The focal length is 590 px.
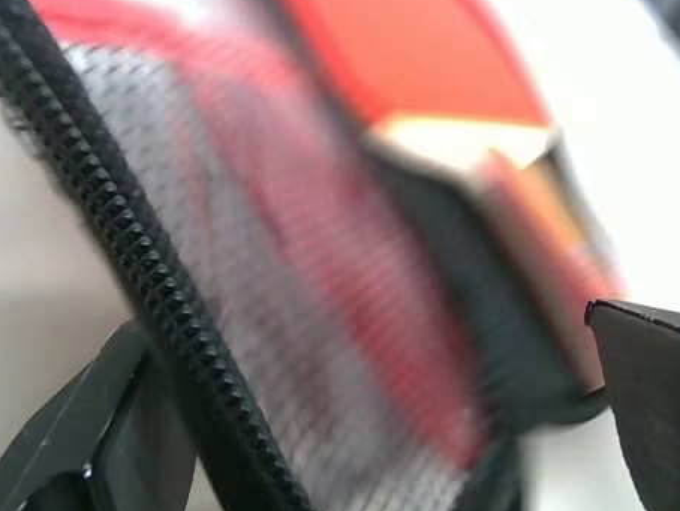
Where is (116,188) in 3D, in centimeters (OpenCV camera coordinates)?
(-2.4, -0.7, 6.4)

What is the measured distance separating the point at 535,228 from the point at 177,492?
0.137m

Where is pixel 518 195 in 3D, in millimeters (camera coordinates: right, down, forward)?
(57, -19, 186)

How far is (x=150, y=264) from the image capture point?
66mm

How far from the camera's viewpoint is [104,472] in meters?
0.061

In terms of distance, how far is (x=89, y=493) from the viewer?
6.0 cm

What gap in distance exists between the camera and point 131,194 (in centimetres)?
6.5

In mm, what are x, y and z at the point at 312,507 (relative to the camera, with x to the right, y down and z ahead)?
(-3, 31, 71)

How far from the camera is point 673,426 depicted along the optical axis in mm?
74

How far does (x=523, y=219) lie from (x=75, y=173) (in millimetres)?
147

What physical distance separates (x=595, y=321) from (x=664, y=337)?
0.021 metres

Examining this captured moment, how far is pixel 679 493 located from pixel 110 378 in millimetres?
72

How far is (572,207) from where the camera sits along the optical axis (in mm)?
211

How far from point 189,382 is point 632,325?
2.51 inches

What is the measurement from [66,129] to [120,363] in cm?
2.8

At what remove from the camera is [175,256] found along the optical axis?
0.229 feet

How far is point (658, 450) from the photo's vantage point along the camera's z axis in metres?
0.078

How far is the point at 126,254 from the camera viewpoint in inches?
2.58
